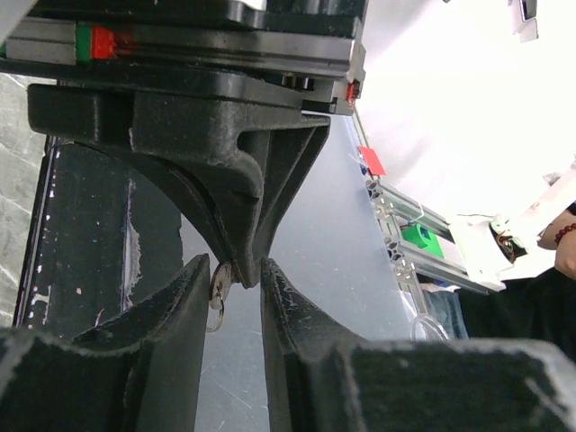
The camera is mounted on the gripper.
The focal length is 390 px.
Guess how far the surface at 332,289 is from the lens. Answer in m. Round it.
Around 0.48 m
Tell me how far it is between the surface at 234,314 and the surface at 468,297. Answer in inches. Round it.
Around 31 in
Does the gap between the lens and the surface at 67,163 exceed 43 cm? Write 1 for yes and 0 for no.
0
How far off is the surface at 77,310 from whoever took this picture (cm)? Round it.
Around 25 cm
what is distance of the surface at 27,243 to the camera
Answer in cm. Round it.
Around 25 cm
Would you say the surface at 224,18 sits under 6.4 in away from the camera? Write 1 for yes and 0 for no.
1
